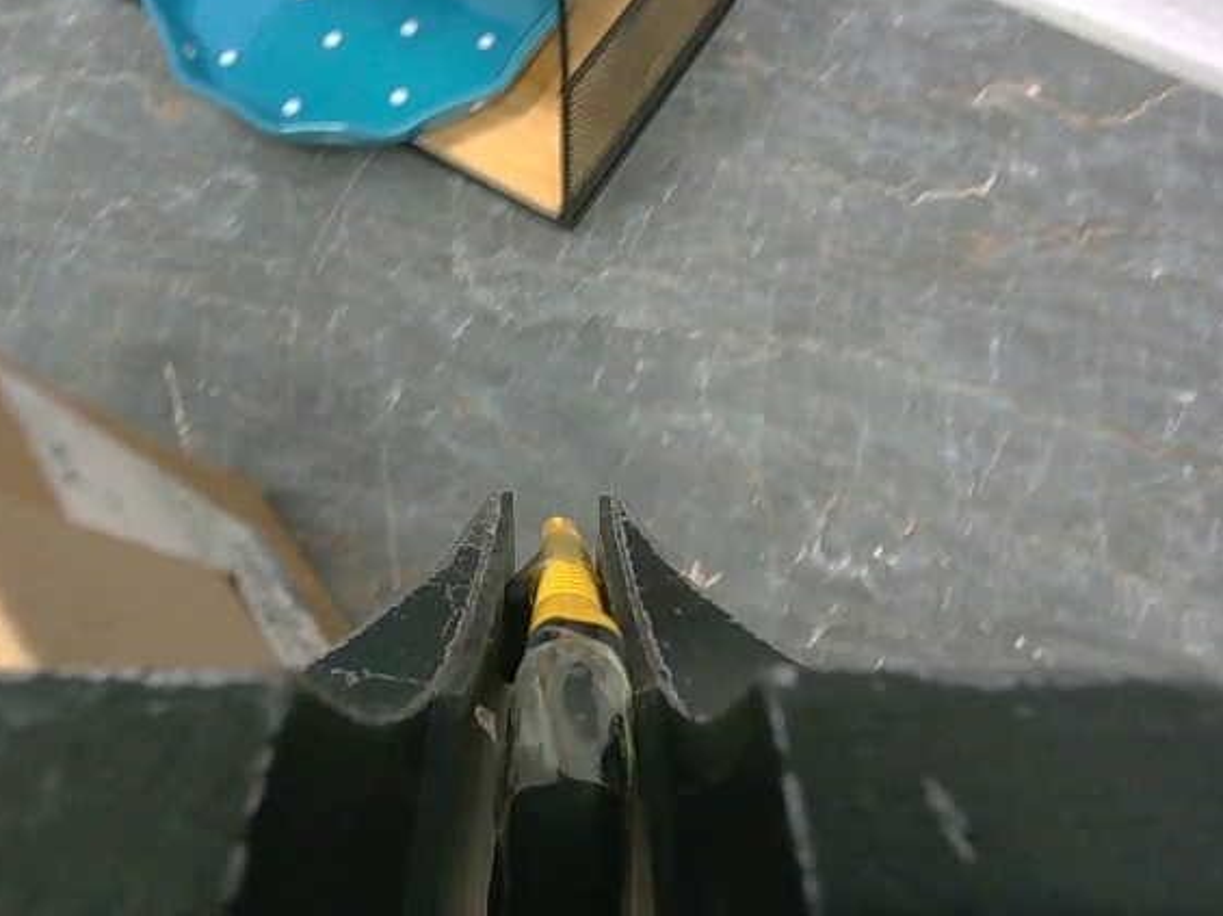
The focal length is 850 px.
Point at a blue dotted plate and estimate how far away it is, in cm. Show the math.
Position in the image: (340, 7)
Endpoints: (148, 9), (555, 9)
Apparent span = 555 − 148 = 407 px
Real span ≈ 18.5 cm
Depth = focal length × real span ÷ apparent span = 850 × 18.5 ÷ 407 = 38.6 cm
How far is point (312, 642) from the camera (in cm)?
26.2
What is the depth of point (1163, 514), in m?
0.34
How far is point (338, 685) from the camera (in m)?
0.07
